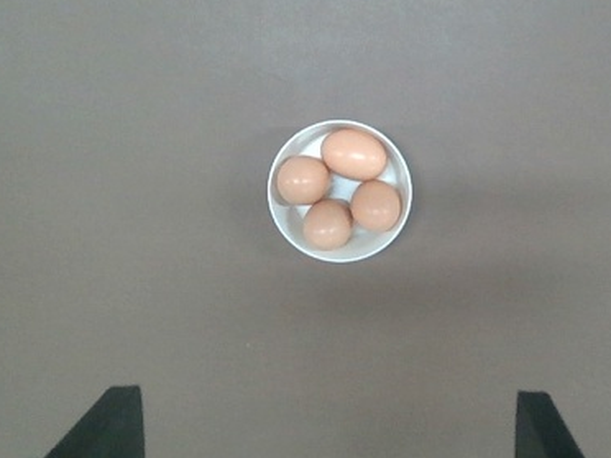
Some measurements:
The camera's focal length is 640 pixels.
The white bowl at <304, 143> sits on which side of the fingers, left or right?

left

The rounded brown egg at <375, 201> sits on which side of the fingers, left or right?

right

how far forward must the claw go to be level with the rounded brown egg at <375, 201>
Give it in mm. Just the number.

366

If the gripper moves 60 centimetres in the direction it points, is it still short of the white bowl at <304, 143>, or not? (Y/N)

N.

